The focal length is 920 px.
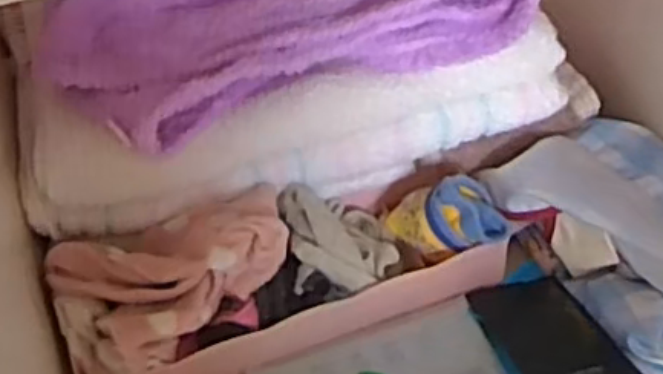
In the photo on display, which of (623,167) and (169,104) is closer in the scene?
(169,104)

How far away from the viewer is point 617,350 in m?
0.53

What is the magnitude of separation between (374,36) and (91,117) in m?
0.17

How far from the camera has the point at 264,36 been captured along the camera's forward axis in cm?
54.6

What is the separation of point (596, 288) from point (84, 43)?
0.34m

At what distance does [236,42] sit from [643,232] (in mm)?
261

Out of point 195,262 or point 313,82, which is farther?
point 313,82

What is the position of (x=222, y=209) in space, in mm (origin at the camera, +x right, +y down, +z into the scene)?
(-63, 13, 532)

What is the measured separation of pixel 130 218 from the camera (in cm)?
55.3

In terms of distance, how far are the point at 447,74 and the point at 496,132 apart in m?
0.06

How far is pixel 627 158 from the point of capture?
0.58 metres

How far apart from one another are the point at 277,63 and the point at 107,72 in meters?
0.10

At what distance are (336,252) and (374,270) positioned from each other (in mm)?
25

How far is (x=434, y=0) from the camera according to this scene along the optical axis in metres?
0.54

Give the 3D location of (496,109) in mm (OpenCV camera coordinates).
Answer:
(105, -49, 585)

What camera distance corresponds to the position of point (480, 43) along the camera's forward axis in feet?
1.83

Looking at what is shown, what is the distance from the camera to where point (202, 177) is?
21.79 inches

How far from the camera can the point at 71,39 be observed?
55.0 centimetres

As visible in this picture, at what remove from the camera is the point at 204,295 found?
20.08 inches

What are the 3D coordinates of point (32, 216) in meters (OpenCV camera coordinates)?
(-0.174, 0.018, 0.541)
